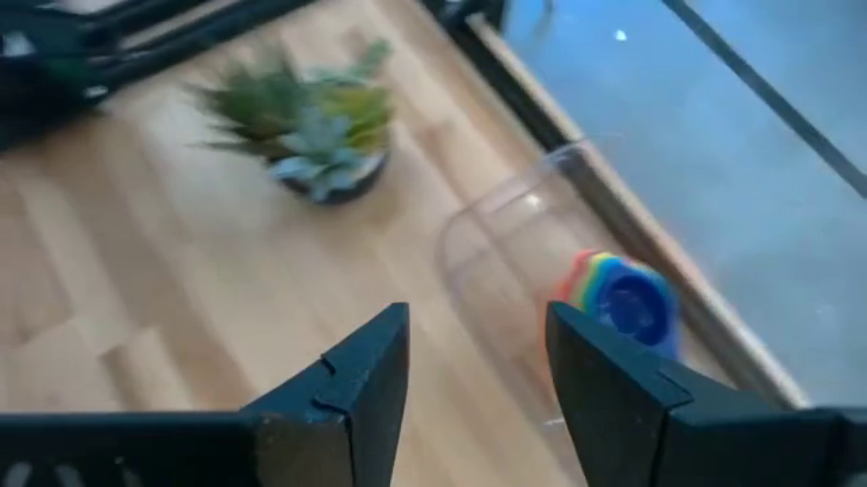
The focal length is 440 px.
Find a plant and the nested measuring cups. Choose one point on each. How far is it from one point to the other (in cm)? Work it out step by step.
Plant: at (312, 115), depth: about 29.8 cm
Nested measuring cups: at (622, 300), depth: about 29.8 cm
Gap in the image plane: about 24.5 cm
Depth gap = 29.8 - 29.8 = 0.0 cm
Total distance = sqrt(gap in the image plane^2 + depth gap^2) = sqrt(24.5^2 + 0.0^2) = 24.5 cm
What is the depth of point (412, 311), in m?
0.363
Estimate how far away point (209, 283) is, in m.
0.360
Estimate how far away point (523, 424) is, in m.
0.340
